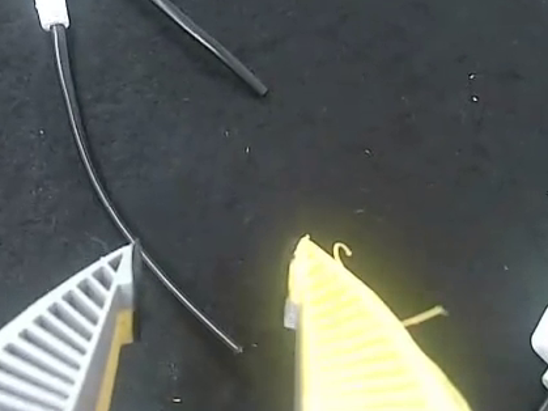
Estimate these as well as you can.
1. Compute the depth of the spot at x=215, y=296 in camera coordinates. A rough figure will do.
Somewhere near 0.18 meters.
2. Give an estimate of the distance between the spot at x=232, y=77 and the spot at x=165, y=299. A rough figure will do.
It comes to 0.08 meters.
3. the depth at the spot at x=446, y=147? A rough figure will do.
Depth: 0.23 meters.
